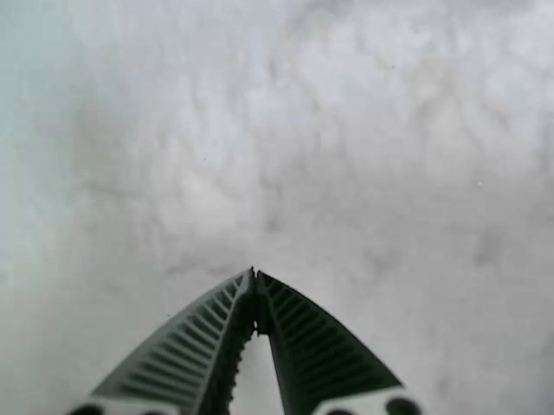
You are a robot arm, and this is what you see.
The surface at <489, 319> appears at a camera distance of one hundred thirty-four millimetres.
The distance of the surface at <148, 27> from the surface at <291, 341> is about one hundred forty millimetres.
The camera depth at the surface at <291, 341> is ninety-six millimetres.
The camera sees the surface at <122, 122> at a depth of one hundred sixty-seven millimetres.
From where the picture was taken, the surface at <41, 229> is about one hundred seventy-six millimetres away.
Along the camera's viewing axis, the surface at <222, 270> is one hundred fifty-six millimetres out.
The surface at <266, 375> is at a depth of one hundred fifty-two millimetres.
Taking depth into account, the surface at <122, 122> and the surface at <266, 375> are one hundred twenty millimetres apart.
